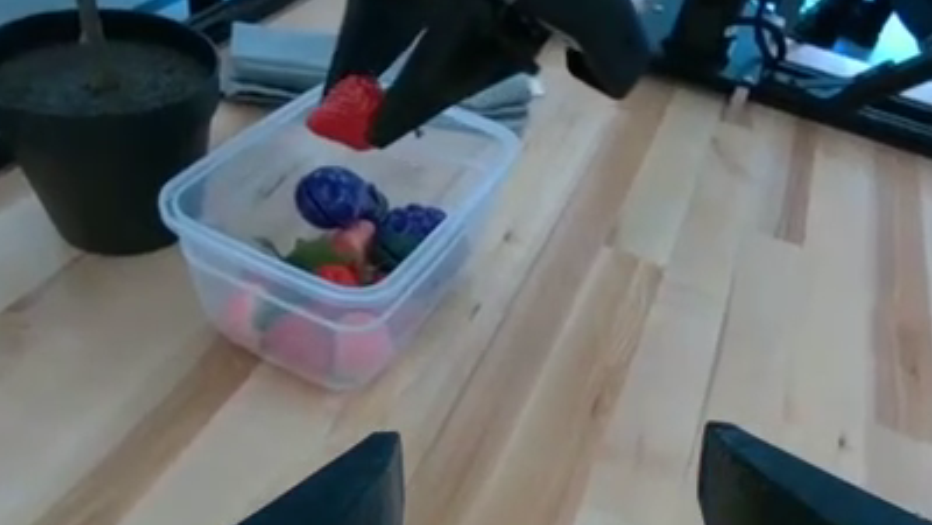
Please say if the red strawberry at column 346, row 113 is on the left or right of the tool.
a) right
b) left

b

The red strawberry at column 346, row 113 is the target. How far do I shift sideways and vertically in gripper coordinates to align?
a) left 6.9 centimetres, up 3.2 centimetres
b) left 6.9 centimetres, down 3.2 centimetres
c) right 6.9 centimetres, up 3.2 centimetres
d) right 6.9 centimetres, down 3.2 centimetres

a

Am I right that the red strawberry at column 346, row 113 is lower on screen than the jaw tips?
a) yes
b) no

b

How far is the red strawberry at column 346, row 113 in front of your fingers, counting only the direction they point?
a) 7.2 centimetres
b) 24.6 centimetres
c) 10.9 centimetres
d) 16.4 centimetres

b

